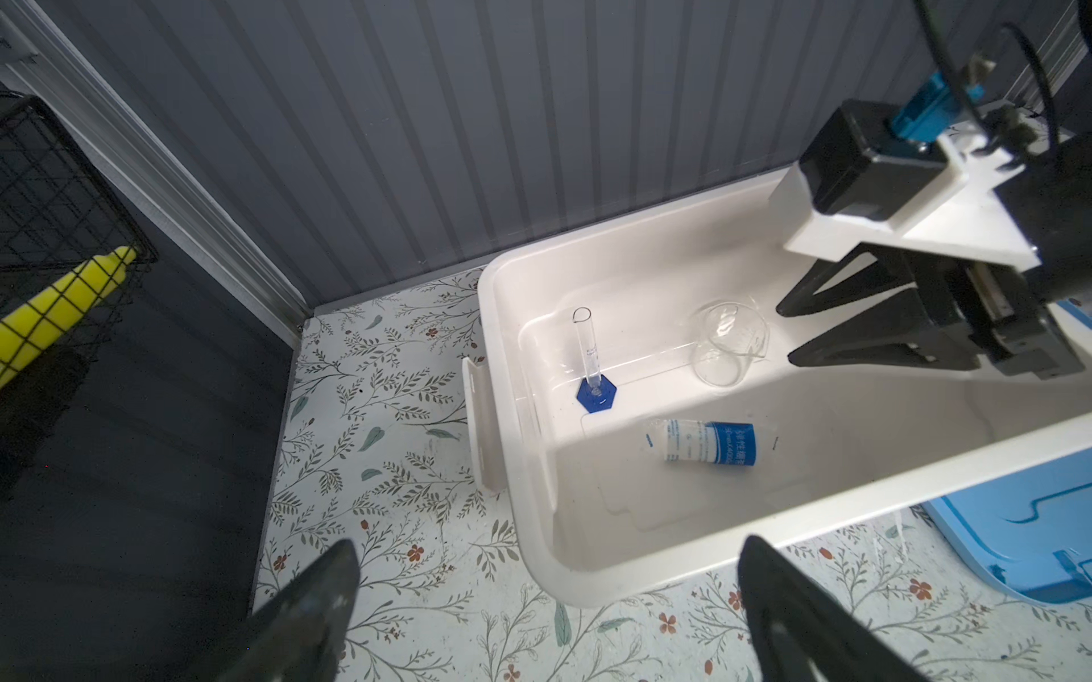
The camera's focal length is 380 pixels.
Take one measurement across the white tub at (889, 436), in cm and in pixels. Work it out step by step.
Physical size ~ 24.2 cm
Edge pixels: (718, 188), (829, 530)
Size in the image = sqrt((829 - 718)**2 + (530 - 188)**2) = 360 px
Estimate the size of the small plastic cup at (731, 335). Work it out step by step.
Physical size ~ 8.7 cm
Edge pixels: (724, 387), (737, 302)
Size in the image = sqrt((737 - 724)**2 + (387 - 302)**2) = 86 px
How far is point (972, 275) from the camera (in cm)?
16.9
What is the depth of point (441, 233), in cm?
56.8
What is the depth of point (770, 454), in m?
0.360
